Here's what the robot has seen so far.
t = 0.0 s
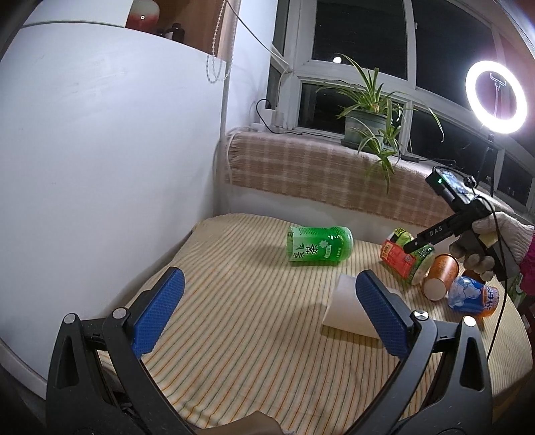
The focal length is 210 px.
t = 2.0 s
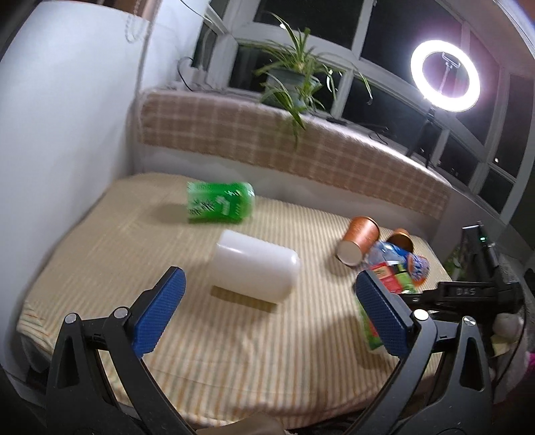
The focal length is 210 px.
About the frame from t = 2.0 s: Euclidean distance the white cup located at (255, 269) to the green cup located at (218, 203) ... 6.2 inches
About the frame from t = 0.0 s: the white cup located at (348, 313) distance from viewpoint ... 8.2 inches
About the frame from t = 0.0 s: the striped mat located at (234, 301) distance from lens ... 10.6 inches
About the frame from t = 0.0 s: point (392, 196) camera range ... 16.7 inches
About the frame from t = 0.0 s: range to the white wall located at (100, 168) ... 8.2 inches
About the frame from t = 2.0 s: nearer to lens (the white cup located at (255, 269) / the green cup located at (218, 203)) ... The white cup
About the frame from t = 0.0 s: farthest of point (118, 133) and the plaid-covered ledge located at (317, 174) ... The plaid-covered ledge located at (317, 174)
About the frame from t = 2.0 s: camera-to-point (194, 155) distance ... 18.2 inches
